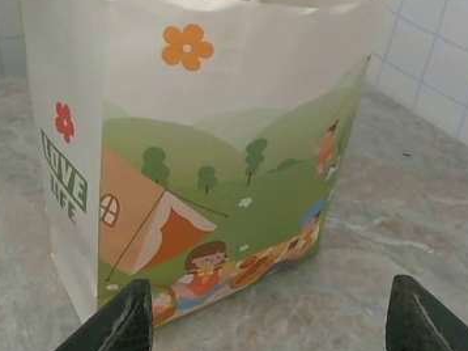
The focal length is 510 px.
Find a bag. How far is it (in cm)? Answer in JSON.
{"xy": [199, 47], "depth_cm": 24.9}
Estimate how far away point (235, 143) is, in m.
0.298
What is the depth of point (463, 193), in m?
0.574
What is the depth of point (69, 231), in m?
0.356
